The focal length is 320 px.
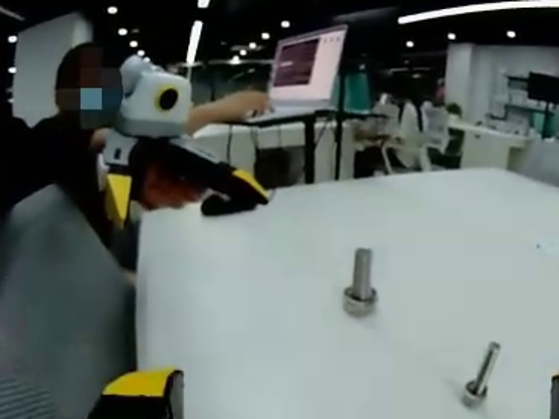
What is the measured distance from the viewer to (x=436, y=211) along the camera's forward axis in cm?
57.5

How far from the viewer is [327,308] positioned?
31.9 cm

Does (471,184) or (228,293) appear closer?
(228,293)

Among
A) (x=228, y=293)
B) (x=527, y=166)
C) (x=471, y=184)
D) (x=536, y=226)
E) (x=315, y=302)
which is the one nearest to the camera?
(x=315, y=302)

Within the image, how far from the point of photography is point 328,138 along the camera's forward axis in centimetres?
222.4

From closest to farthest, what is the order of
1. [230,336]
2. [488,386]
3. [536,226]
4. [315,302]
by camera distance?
[488,386] < [230,336] < [315,302] < [536,226]

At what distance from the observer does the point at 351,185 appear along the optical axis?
75.4 centimetres

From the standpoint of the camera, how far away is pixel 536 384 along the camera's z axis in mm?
175

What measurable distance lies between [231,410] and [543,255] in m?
0.491

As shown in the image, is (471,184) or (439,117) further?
(439,117)

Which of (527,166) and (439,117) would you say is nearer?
(527,166)

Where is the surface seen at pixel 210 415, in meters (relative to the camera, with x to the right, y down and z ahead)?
(-0.060, 0.149, 0.202)

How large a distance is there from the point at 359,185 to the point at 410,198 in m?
0.137

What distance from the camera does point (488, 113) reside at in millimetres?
4712

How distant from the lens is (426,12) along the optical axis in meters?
3.952

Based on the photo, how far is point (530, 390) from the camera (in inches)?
6.72

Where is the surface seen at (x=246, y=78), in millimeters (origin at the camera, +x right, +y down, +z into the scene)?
(-634, -2201, 5144)

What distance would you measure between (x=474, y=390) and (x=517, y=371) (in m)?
0.065

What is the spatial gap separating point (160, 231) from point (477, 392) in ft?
1.704

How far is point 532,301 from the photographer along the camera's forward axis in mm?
281

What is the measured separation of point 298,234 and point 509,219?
427mm

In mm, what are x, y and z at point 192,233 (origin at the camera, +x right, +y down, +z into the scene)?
(-147, 36, 526)

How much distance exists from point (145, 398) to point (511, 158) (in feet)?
13.570
